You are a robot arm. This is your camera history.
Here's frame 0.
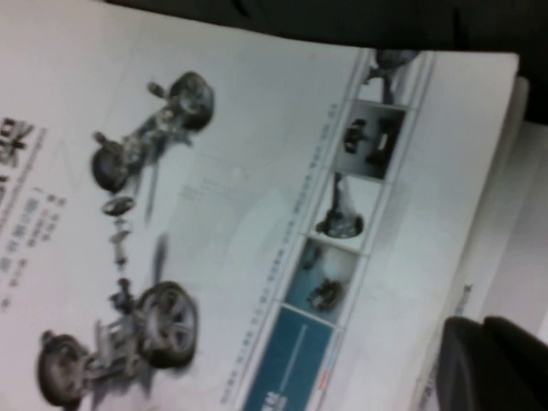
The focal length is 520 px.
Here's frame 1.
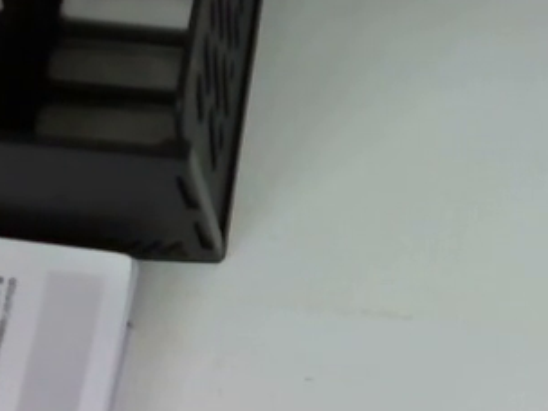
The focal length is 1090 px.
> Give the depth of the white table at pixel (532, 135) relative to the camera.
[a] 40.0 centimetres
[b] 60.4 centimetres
[a] 40.0 centimetres
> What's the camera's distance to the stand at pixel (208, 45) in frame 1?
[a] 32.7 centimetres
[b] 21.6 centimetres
[a] 32.7 centimetres
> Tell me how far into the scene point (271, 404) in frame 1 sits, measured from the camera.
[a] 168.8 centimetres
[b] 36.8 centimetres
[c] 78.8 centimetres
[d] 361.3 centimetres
[b] 36.8 centimetres
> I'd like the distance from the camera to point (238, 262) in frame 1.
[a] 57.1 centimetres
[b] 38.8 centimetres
[b] 38.8 centimetres
